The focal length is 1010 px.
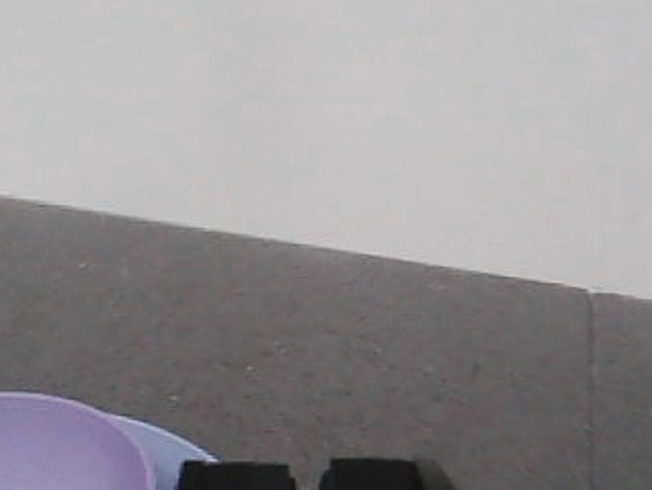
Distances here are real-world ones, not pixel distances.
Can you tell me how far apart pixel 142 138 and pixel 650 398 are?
0.387 m

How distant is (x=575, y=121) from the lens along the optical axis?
2.162ft

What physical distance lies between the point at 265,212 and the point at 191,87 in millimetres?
102

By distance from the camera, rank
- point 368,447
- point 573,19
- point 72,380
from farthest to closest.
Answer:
1. point 573,19
2. point 72,380
3. point 368,447

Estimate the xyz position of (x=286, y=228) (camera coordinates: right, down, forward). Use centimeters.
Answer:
(-2.8, -1.2, 73.3)

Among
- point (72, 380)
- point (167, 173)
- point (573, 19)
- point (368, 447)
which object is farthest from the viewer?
point (167, 173)

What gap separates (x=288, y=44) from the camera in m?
0.682

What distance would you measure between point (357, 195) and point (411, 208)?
0.038 meters

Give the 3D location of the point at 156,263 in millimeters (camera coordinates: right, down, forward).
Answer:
(-114, 13, 689)

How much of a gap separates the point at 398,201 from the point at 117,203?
21.2 centimetres

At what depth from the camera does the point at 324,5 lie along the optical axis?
667 millimetres

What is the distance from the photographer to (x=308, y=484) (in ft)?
1.577

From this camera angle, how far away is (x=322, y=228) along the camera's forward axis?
72.6cm

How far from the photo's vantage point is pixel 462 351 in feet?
1.992

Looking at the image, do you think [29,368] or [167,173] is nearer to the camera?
[29,368]

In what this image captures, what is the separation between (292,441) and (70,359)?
143 mm

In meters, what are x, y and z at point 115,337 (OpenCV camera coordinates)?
(-0.123, 0.054, 0.595)

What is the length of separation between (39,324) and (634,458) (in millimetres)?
342

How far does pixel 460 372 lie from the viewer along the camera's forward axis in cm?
58.5

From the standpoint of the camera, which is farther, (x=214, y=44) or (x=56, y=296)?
(x=214, y=44)

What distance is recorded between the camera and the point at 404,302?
25.97 inches

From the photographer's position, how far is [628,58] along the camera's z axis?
2.092 feet

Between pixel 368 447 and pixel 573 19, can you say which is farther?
pixel 573 19
